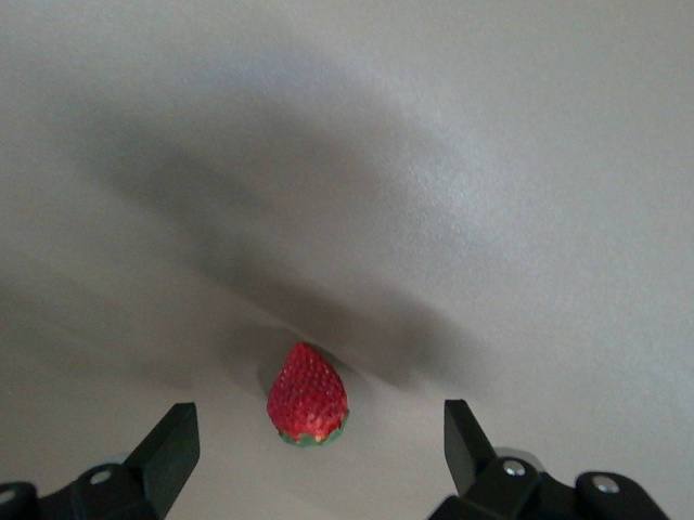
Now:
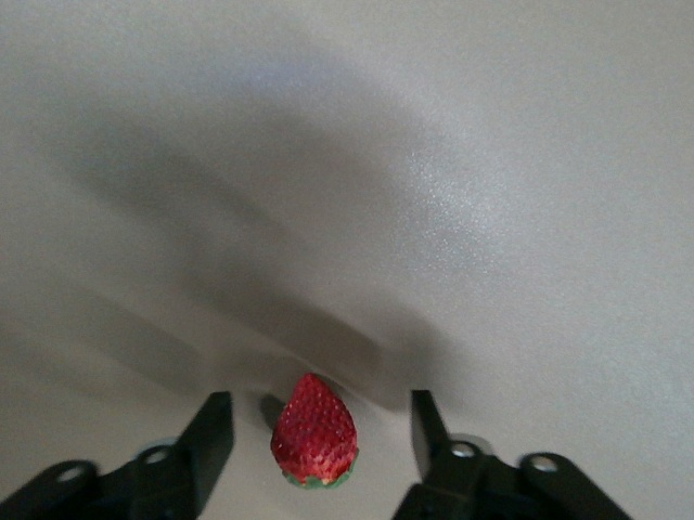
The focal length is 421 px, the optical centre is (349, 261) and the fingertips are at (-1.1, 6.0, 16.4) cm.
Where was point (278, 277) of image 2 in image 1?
[274, 258]
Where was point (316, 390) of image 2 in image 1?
[307, 356]
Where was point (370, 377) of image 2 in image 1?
[366, 352]
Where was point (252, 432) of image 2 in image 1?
[250, 400]
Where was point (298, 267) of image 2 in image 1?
[295, 249]
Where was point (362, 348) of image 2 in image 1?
[360, 327]
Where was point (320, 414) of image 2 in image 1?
[311, 377]
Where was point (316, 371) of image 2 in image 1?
[309, 340]
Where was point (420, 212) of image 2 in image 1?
[415, 204]
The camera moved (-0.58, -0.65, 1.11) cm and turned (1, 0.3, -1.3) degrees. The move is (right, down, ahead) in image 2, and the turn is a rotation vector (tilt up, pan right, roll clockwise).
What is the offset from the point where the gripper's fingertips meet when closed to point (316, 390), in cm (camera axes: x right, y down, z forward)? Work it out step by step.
Match in image 1: (307, 356)
Lens distortion: small
With the camera's turn undone = (307, 356) rotated by (-1, -0.3, 1.3) degrees = (302, 363)
Parallax in y = 363 - 390 = -27 px
Pixels from centre = 363 - 261 = 102 px
Depth = (focal length × move down - pixels from centre × move ahead) / parallax = (421 × (-0.65) - 102 × 1.11) / (-27) = (-273.65 - 113.22) / (-27) = -386.87 / (-27) = 14.3 cm
Right of the camera = (x - centre x) × depth / focal length = (316 - 349) × 14.3 / 421 = -1.1 cm
Down from the camera = (y - centre y) × depth / focal length = (390 - 261) × 14.3 / 421 = 4.4 cm
Offset = (right, down, depth) - fingertips = (-1.1, 4.4, 14.3) - (-1.1, 6.0, 16.4) = (0.0, -1.6, -2.1) cm
Between the fingers? no
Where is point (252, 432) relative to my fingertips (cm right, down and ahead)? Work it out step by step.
Match in image 1: (250, 400)
Lens distortion: small
With the camera's turn undone = (250, 400) rotated by (-1, -0.3, 1.3) degrees = (244, 406)
Parallax in y = 406 - 432 = -26 px
Pixels from centre = 406 - 261 = 145 px
Depth = (focal length × move down - pixels from centre × move ahead) / parallax = (421 × (-0.65) - 145 × 1.11) / (-26) = (-273.65 - 160.95) / (-26) = -434.6 / (-26) = 16.7 cm
Right of the camera = (x - centre x) × depth / focal length = (252 - 349) × 16.7 / 421 = -3.8 cm
Down from the camera = (y - centre y) × depth / focal length = (432 - 261) × 16.7 / 421 = 6.8 cm
Offset = (right, down, depth) - fingertips = (-3.8, 6.8, 16.7) - (-1.1, 6.0, 16.4) = (-2.7, 0.8, 0.3) cm
Between the fingers? maybe
